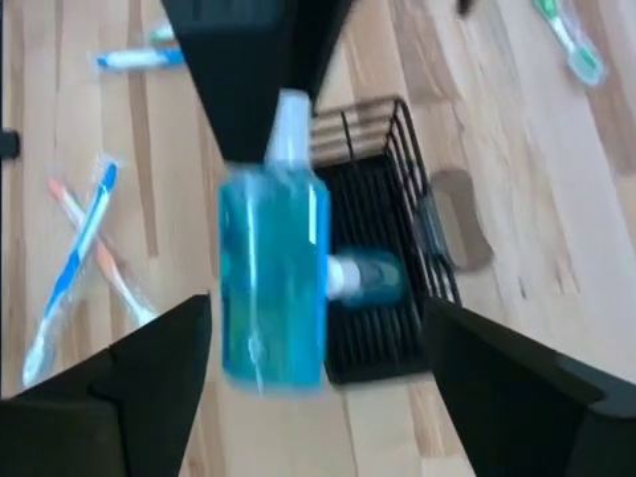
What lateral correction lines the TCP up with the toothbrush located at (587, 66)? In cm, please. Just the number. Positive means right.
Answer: 22
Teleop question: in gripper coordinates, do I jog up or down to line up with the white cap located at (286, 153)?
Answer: up
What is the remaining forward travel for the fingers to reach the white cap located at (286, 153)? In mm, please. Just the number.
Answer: 25
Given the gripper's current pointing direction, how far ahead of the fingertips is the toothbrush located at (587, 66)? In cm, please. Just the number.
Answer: 26
